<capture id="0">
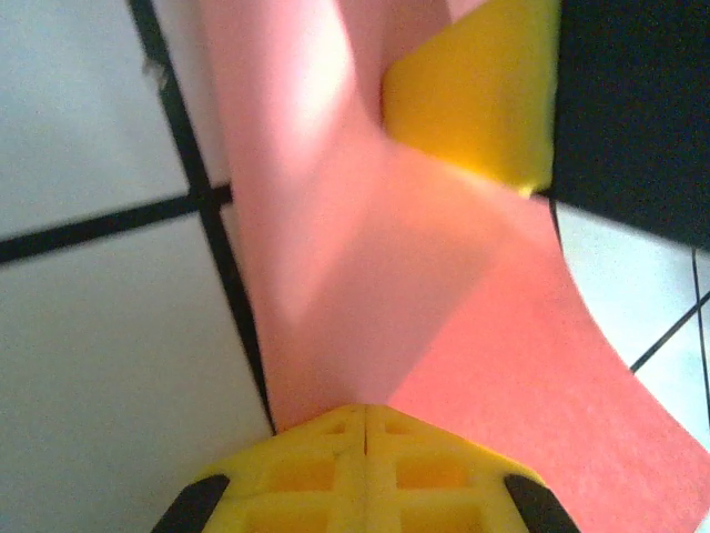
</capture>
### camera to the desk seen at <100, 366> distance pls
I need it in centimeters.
roughly 6.8 centimeters

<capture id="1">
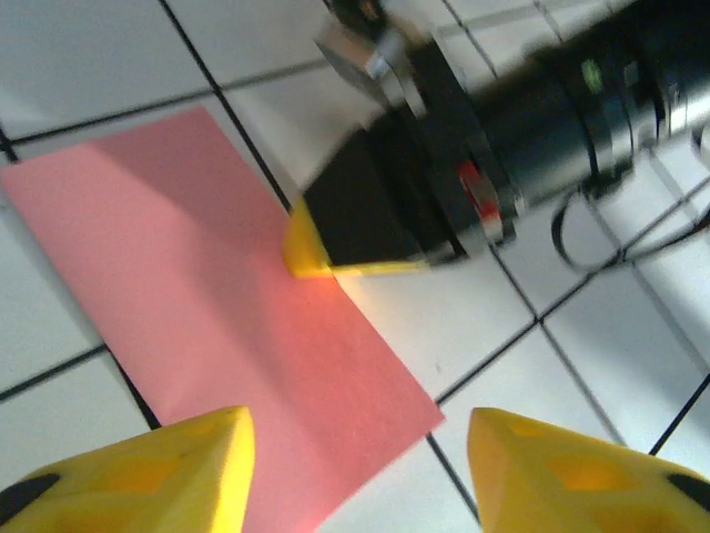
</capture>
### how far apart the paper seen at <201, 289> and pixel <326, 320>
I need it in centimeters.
roughly 5.9 centimeters

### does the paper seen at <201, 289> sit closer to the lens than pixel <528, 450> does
no

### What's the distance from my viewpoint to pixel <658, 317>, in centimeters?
roughly 29.6 centimeters

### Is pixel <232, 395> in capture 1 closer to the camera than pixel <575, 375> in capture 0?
no

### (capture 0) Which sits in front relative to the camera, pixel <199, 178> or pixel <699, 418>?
pixel <199, 178>

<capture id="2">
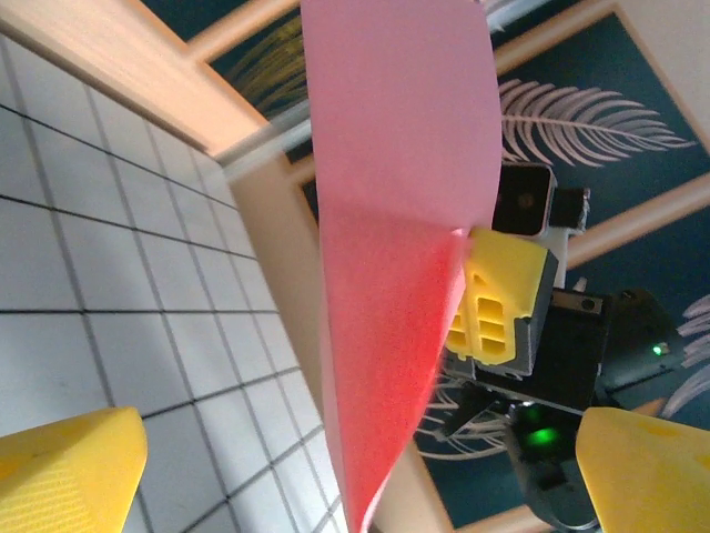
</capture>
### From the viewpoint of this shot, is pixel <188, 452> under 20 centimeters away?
no

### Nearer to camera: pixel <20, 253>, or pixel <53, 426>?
pixel <53, 426>

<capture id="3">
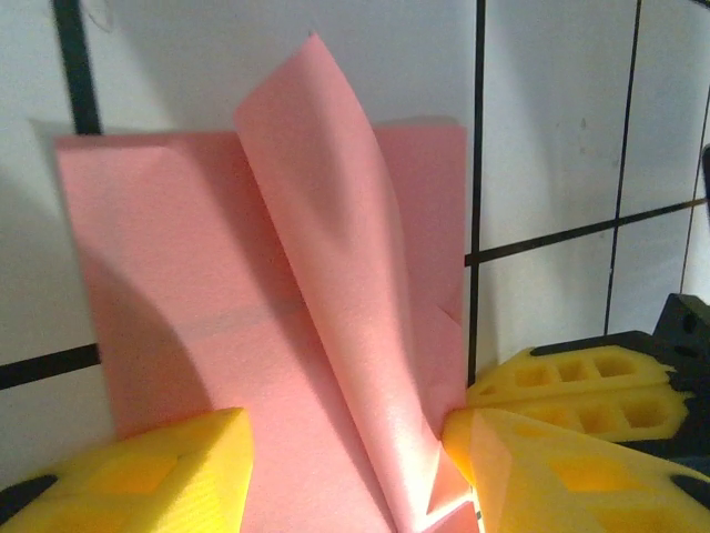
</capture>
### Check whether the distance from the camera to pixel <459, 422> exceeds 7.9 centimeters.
yes

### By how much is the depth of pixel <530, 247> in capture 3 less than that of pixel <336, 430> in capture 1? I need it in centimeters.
4.3 centimeters

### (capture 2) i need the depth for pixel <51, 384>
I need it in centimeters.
roughly 31.3 centimeters

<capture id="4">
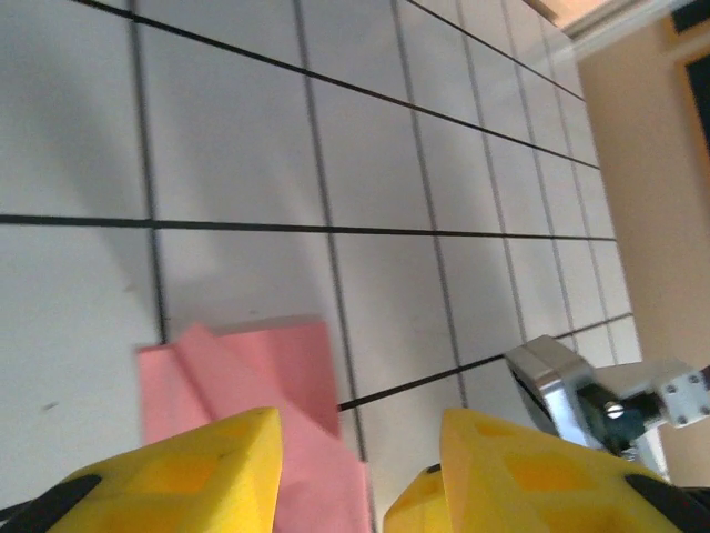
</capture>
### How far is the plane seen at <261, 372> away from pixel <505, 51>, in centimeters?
roughly 43.6 centimeters

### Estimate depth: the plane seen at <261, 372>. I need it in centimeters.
roughly 21.2 centimeters

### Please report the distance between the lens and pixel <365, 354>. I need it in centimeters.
roughly 25.8 centimeters

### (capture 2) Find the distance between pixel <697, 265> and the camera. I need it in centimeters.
roughly 65.0 centimeters

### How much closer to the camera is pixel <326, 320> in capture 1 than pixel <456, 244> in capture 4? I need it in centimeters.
12.6 centimeters

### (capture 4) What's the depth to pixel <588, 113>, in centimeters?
roughly 65.8 centimeters

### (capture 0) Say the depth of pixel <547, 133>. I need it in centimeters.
roughly 6.8 centimeters

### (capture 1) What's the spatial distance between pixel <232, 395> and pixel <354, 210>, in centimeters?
roughly 9.5 centimeters

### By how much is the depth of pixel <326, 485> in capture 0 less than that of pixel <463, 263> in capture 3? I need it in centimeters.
6.2 centimeters

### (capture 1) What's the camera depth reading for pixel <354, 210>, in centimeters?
roughly 17.4 centimeters

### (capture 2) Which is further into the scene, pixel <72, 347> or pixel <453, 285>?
pixel <72, 347>

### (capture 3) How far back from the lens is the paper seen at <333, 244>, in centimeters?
roughly 8.9 centimeters

